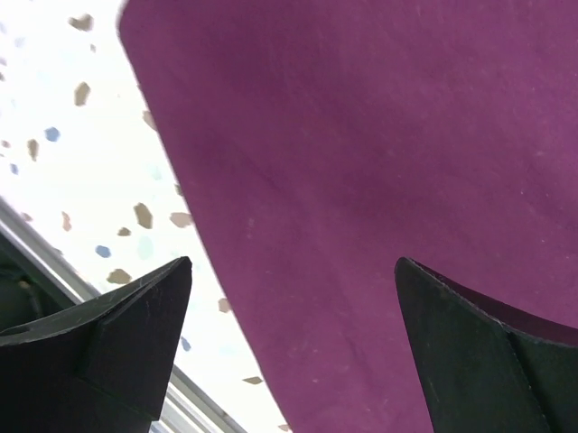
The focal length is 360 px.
Question: I want to know the distance between the gripper fingertips and the maroon cloth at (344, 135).
Answer: Close to 100 millimeters.

